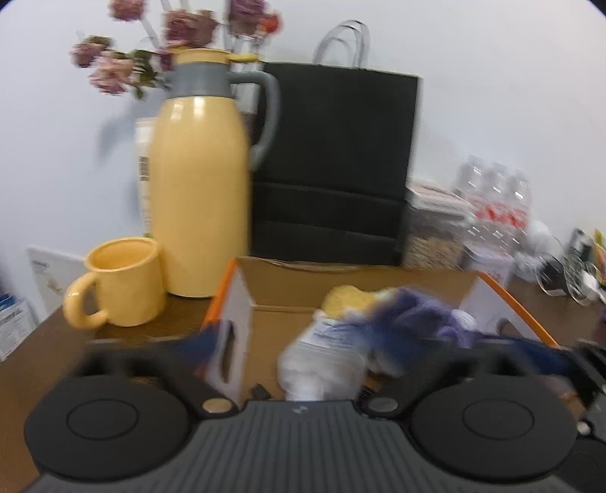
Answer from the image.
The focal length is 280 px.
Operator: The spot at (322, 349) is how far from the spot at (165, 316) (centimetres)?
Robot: approx. 20.1 cm
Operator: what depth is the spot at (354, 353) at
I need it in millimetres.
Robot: approx. 203 mm
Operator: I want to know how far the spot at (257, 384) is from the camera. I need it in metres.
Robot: approx. 0.226 m
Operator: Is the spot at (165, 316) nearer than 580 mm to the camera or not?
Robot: yes
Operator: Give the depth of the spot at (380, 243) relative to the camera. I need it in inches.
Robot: approx. 17.3 in
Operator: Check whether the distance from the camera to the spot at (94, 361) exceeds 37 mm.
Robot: yes
